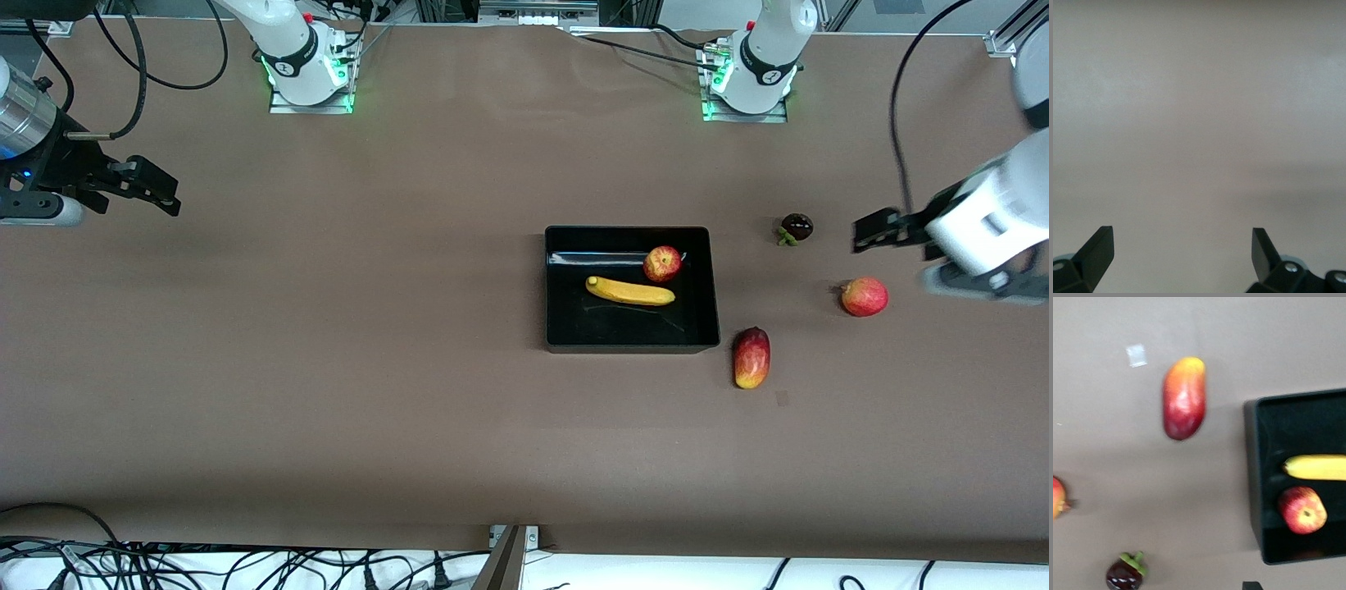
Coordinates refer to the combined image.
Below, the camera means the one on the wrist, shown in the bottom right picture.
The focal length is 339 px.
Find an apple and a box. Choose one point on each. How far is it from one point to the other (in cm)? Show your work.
Apple: at (1302, 510), depth: about 50.9 cm
Box: at (1337, 414), depth: about 53.8 cm
Difference across the image: about 16.3 cm
Depth difference = 53.8 - 50.9 = 2.9 cm
Straight-line distance = sqrt(difference across the image^2 + depth difference^2) = sqrt(16.3^2 + 2.9^2) = 16.6 cm
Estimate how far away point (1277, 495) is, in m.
0.57
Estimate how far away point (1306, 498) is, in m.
0.51
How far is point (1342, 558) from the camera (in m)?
0.60
